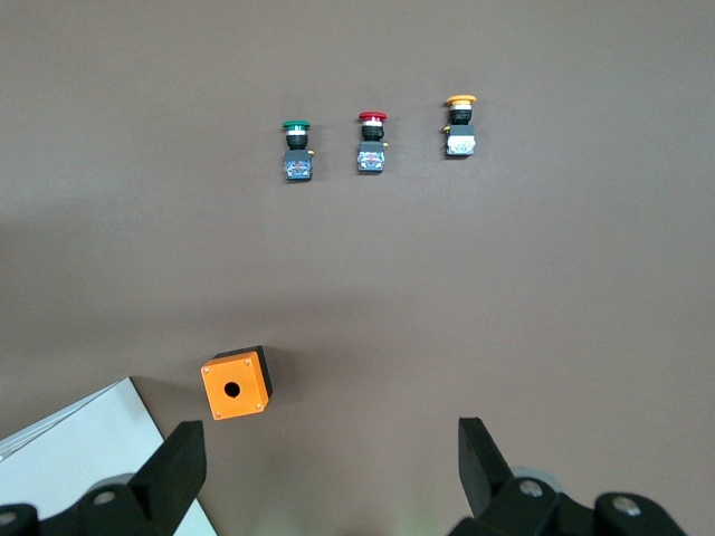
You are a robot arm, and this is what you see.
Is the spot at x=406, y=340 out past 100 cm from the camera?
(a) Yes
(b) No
(b) No
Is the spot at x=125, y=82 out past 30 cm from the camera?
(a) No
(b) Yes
(b) Yes
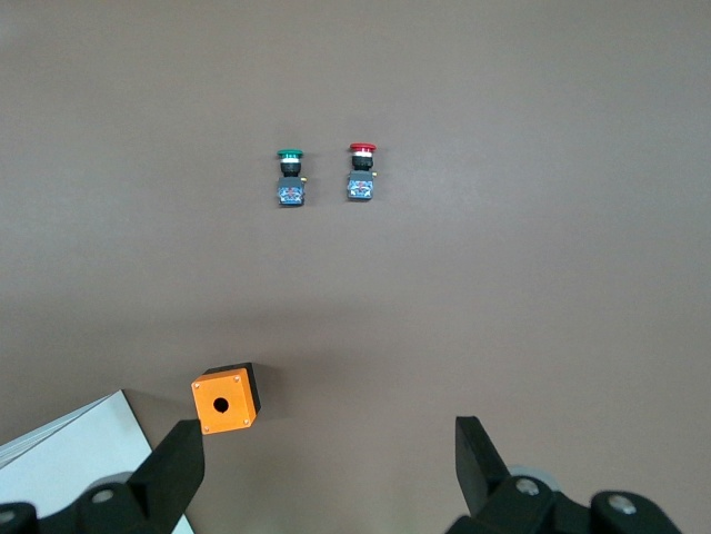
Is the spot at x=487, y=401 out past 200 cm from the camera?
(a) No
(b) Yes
(a) No
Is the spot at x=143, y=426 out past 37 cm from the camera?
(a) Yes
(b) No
(a) Yes
